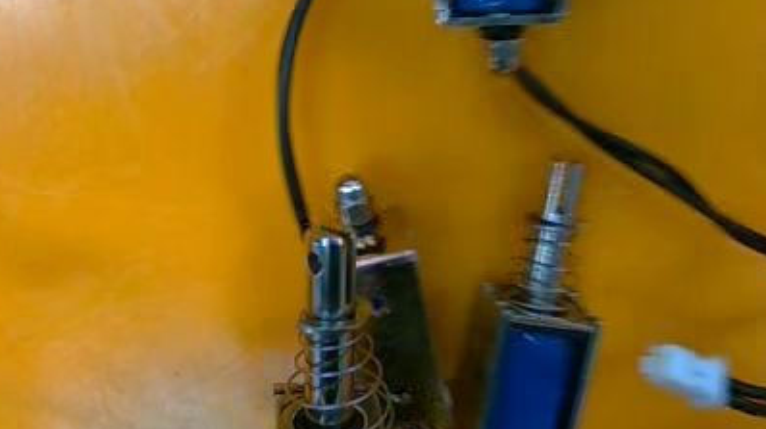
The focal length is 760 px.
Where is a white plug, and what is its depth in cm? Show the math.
Location: (668, 368)
Endpoints: (640, 362), (728, 388)
Apparent size = sqrt((728 - 640)^2 + (388 - 362)^2) = 92 px
Real size: about 1.2 cm
Distance from the camera = focal length * real size / apparent size = 760 * 1.2 / 92 = 9.9 cm
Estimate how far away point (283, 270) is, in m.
0.119
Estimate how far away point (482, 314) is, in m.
0.118
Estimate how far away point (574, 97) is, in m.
0.111
